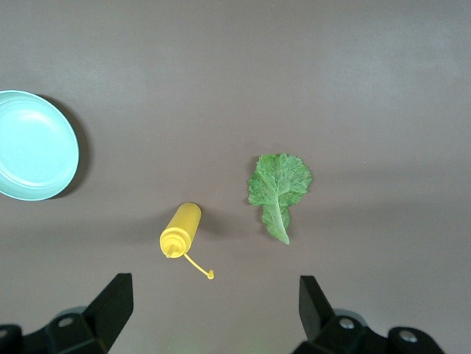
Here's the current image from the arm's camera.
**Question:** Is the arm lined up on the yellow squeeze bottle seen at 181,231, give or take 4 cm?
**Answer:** no

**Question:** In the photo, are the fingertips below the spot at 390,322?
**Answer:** No.

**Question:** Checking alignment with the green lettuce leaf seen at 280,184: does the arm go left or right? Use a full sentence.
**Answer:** To bring the tool in line with the green lettuce leaf seen at 280,184, nudge it right.

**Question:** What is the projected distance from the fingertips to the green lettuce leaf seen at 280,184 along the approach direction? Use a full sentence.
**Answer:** The axial distance from the jaws to the green lettuce leaf seen at 280,184 is 37.0 cm.

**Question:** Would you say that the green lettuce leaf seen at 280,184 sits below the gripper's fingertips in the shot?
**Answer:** No.

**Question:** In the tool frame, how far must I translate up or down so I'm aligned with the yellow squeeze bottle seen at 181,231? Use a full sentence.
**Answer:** The up/down move of the end effector in its own frame that lines it up with the yellow squeeze bottle seen at 181,231 is 5.1 cm down.

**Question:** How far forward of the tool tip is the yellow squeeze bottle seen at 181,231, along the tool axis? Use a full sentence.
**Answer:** The approach-axis offset between the TCP and the yellow squeeze bottle seen at 181,231 is 26.3 cm.

